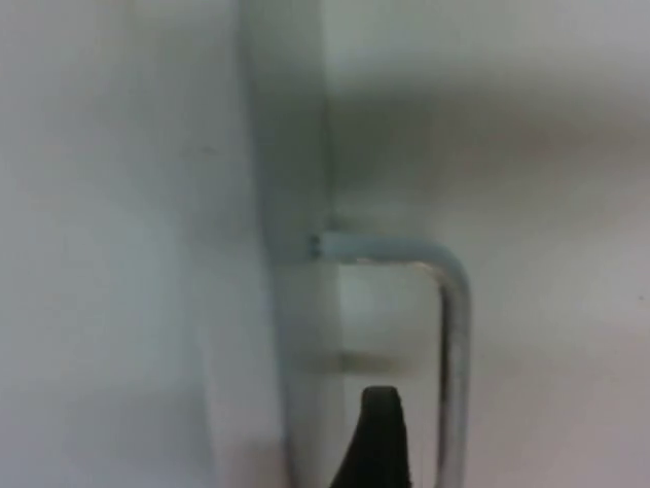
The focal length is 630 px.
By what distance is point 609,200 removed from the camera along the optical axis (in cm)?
13.9

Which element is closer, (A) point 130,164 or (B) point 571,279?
(B) point 571,279

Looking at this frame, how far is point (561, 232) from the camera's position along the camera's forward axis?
0.14 m

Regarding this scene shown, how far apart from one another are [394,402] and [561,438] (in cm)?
7.4

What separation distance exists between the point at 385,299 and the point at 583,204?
51 millimetres

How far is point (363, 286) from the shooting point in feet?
0.52

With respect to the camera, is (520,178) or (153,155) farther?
(153,155)

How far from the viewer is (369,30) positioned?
0.14 metres

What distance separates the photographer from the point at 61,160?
0.17 m

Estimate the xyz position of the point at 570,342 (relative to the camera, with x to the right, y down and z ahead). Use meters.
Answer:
(0.059, 0.024, 0.152)

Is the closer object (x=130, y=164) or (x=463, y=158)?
(x=463, y=158)

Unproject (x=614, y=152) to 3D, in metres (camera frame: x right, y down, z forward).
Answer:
(0.062, -0.019, 0.135)

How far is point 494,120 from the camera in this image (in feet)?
0.46

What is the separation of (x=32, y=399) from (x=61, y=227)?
0.07 meters

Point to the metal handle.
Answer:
(453,305)

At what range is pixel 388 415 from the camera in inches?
4.04

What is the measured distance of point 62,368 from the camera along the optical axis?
19.8 centimetres

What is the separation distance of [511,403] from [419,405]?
23mm
